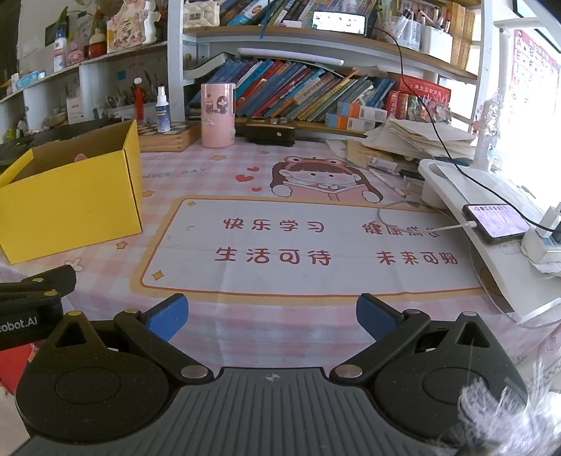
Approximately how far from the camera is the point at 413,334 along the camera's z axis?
0.223 feet

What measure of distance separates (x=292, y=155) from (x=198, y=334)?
0.474 metres

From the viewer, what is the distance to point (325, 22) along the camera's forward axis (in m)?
0.536

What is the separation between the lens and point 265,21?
567 millimetres

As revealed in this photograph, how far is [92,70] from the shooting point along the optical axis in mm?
655

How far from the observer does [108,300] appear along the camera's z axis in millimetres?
232

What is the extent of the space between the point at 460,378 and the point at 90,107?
1114mm

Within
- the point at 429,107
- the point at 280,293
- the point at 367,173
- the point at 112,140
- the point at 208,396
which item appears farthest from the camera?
the point at 429,107

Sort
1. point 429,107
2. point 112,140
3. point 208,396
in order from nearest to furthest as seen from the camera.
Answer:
1. point 208,396
2. point 112,140
3. point 429,107

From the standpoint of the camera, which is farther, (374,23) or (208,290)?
(374,23)

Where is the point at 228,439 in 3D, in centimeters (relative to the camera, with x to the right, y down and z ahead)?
(-0.8, 3.7, 3.6)

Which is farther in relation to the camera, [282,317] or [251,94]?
[251,94]

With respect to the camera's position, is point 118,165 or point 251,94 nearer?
point 118,165

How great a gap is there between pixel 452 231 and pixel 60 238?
0.592 m

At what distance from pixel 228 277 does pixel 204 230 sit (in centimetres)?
9.2

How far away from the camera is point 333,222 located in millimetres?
366

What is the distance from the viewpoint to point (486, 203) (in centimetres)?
32.5

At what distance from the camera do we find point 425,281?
275mm

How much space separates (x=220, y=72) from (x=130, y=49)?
310 millimetres

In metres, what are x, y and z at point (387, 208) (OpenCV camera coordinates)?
(0.196, -0.041, 0.411)

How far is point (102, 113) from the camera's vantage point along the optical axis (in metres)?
0.777

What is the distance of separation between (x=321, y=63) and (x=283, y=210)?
0.546m

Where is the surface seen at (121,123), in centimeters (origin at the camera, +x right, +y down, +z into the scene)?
(-27.4, -19.9, 39.2)
